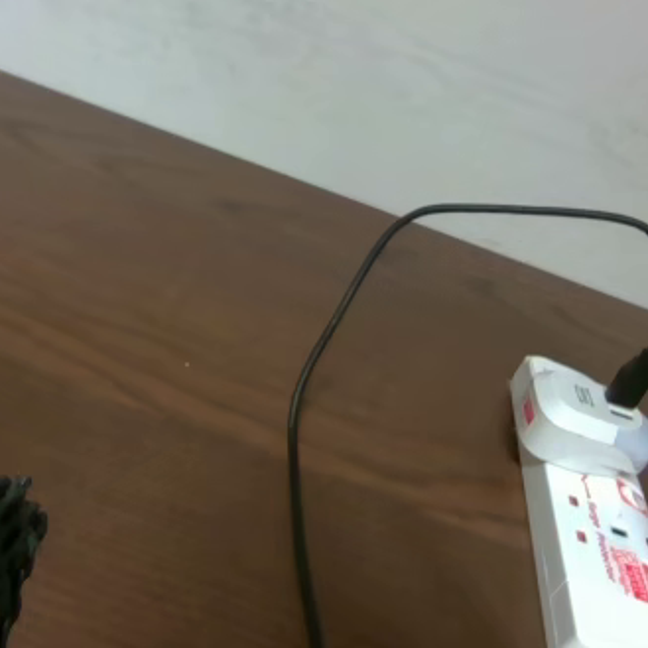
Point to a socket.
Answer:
(599, 511)
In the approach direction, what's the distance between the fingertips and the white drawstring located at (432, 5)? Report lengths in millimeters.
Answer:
white drawstring not found
